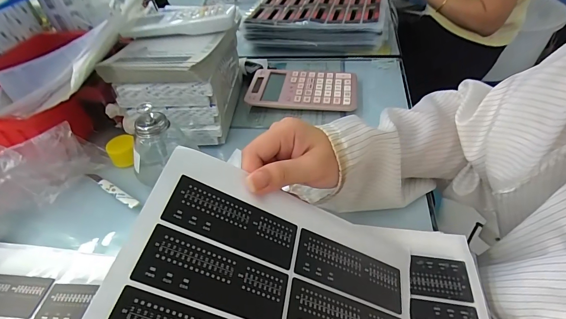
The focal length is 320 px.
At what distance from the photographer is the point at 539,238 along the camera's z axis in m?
0.268

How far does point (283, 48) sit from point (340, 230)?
492 mm

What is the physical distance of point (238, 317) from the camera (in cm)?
19.2

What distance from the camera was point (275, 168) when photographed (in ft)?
0.820

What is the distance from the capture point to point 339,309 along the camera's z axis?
0.739 ft

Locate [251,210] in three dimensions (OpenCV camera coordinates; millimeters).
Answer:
(-23, 38, 237)

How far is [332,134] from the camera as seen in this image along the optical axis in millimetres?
273

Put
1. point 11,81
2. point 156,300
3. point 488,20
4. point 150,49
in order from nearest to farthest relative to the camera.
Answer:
1. point 156,300
2. point 150,49
3. point 11,81
4. point 488,20

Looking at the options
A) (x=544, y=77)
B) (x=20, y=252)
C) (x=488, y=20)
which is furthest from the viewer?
(x=488, y=20)

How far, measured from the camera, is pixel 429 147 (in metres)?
0.340

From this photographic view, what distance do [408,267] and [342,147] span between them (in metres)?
0.117

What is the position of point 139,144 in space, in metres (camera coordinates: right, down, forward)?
(-0.170, -0.018, 0.381)

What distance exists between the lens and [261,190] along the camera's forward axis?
24.3 cm

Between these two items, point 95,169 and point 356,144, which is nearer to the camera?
point 356,144

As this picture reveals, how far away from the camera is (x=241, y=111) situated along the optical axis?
0.536 meters

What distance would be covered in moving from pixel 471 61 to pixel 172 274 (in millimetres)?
1060

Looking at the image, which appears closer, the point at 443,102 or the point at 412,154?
the point at 412,154

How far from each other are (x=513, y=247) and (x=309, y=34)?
1.585 ft

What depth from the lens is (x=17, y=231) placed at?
1.286 ft

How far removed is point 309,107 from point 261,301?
0.350 meters

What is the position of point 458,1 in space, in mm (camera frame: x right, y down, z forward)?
(455, -409, 840)

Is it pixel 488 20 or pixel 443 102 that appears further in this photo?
pixel 488 20

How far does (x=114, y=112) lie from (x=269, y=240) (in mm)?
356
